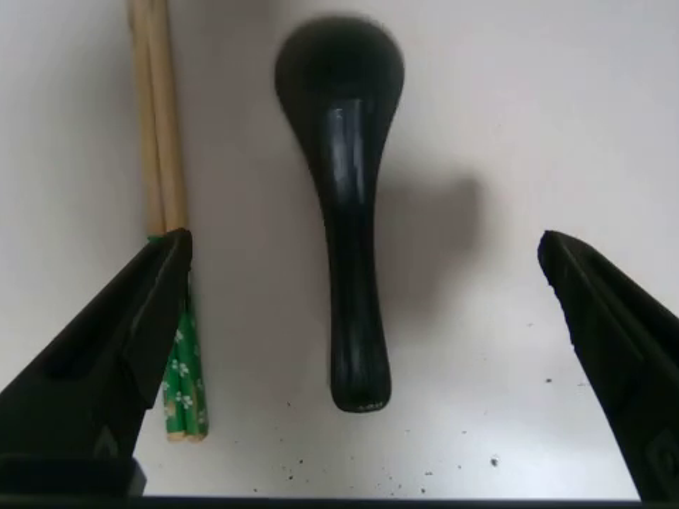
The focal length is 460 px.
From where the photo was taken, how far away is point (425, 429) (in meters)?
0.18

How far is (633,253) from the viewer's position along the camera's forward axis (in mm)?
179

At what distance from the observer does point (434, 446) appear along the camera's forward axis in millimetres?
182

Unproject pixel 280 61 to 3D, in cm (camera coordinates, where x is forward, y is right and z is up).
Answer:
(17.0, -2.2, 7.1)

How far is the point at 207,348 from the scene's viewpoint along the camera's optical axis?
6.97 inches

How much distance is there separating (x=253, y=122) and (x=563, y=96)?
0.390 feet

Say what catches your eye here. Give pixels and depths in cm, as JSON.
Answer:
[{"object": "black spoon", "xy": [345, 212], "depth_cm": 16.3}]

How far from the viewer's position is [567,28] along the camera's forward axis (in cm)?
17.6

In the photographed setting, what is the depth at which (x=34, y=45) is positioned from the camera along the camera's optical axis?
0.17 metres

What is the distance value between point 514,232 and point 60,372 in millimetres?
155

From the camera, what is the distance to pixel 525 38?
0.17 metres

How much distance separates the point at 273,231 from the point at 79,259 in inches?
2.97

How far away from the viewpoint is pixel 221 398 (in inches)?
7.01

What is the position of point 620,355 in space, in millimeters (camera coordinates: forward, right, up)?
(91, 55, -20)

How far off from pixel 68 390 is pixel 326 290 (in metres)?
0.11
